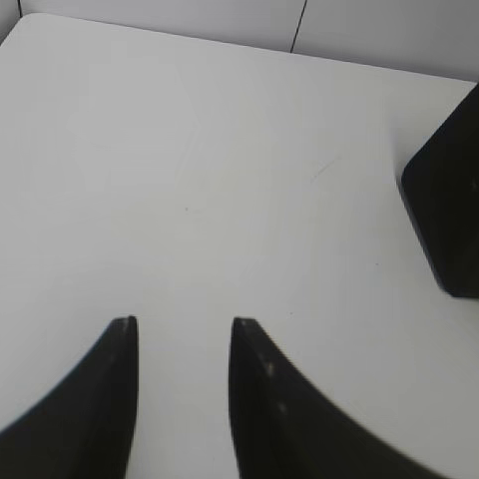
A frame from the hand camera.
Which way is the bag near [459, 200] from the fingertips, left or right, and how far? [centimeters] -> 23.2cm to the right
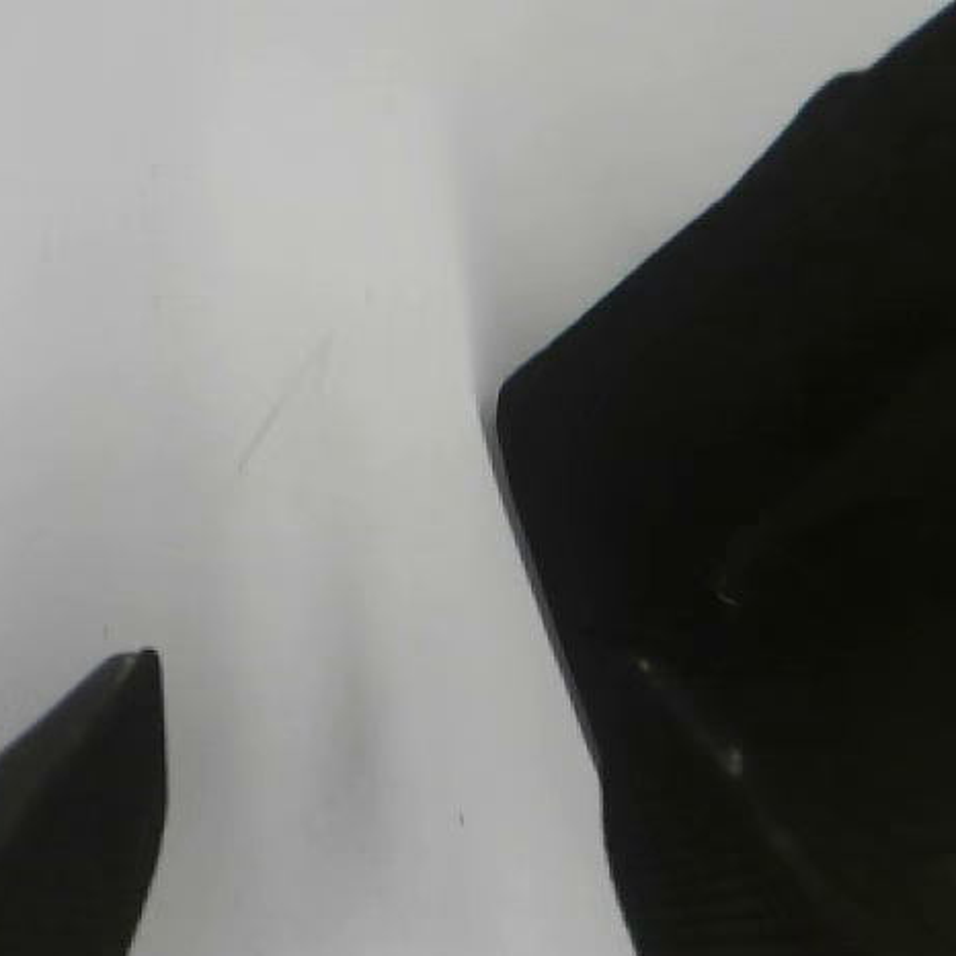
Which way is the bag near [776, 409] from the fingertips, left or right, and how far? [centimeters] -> 7.4cm to the right
